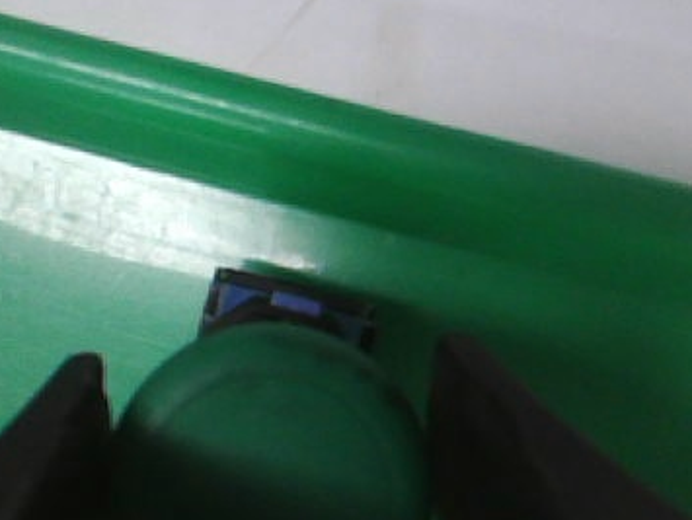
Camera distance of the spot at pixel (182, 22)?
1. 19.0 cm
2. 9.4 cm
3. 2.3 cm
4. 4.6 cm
1. 19.0 cm

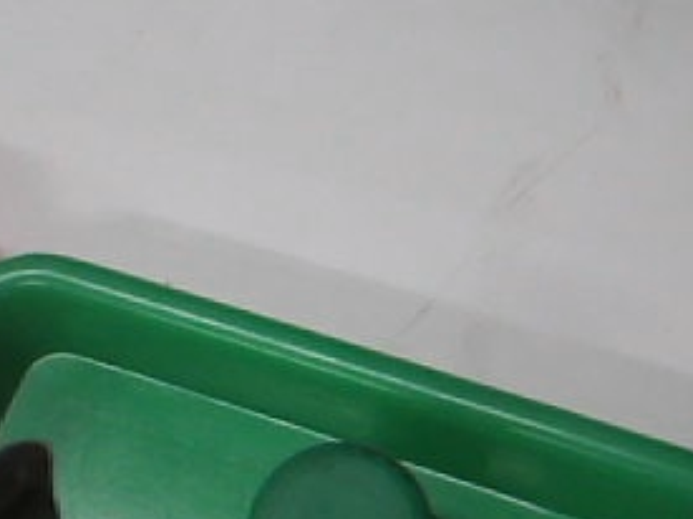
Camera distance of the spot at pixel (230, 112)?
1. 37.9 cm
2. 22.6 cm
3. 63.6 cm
1. 37.9 cm

